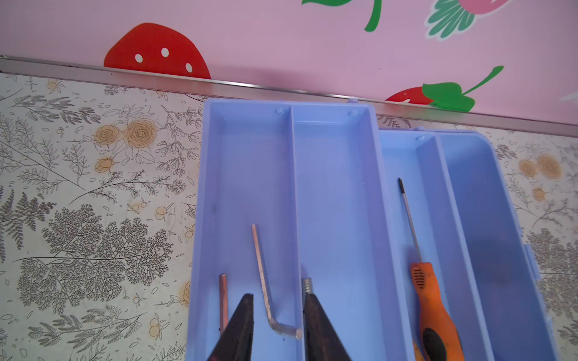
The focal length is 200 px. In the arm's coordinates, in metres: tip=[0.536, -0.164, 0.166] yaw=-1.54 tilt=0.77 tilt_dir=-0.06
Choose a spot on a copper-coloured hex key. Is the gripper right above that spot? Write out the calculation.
Copper-coloured hex key: at (281, 328)
Going straight down, the gripper lands at: (273, 291)
Offset right in the image ≈ 0.005 m
Offset up in the image ≈ -0.019 m
Image right, in the arm's axes = (cos(yaw), sin(yaw)) = (cos(-1.54), sin(-1.54)) = (0.031, -1.000)
Image up, in the arm's axes = (-sin(yaw), cos(yaw)) = (1.000, 0.031)
Move = offset right × image right + offset up × image up = 0.005 × (0.031, -1.000) + (-0.019) × (1.000, 0.031) = (-0.019, -0.006) m
New position = tip + move = (0.536, -0.164) + (-0.019, -0.006) = (0.517, -0.170) m
Length of the move = √((-0.019)² + (-0.006)²) = 0.01992 m
Lined up (within 0.02 m)? 0.01992 < 0.02, so yes
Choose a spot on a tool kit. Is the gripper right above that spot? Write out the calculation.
Tool kit: at (310, 209)
Going straight down, the gripper lands at: (273, 291)
Offset right in the image ≈ 0.027 m
Offset up in the image ≈ 0.051 m
Image right, in the arm's axes = (cos(yaw), sin(yaw)) = (cos(-1.54), sin(-1.54)) = (0.031, -1.000)
Image up, in the arm's axes = (-sin(yaw), cos(yaw)) = (1.000, 0.031)
Move = offset right × image right + offset up × image up = 0.027 × (0.031, -1.000) + 0.051 × (1.000, 0.031) = (0.052, -0.025) m
New position = tip + move = (0.536, -0.164) + (0.052, -0.025) = (0.588, -0.189) m
Length of the move = √(0.052² + (-0.025)²) = 0.058 m
Lined up (within 0.02 m)? 0.058 ≥ 0.02, so no
